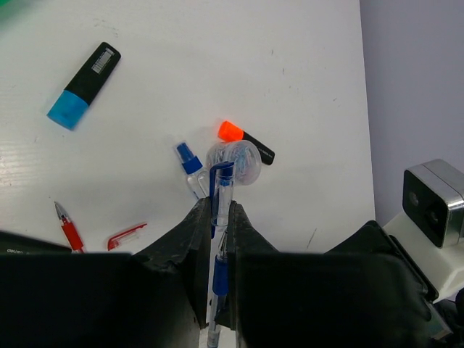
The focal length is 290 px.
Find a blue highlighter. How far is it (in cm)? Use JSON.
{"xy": [83, 86], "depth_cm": 29.7}
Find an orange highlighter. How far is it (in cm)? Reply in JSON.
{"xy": [231, 132], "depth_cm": 40.7}
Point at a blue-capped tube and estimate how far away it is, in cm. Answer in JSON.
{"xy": [190, 163], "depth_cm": 35.8}
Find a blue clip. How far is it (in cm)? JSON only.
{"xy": [223, 185], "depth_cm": 14.4}
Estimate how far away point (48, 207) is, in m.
0.288
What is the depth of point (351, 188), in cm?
60.1
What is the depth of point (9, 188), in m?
0.270
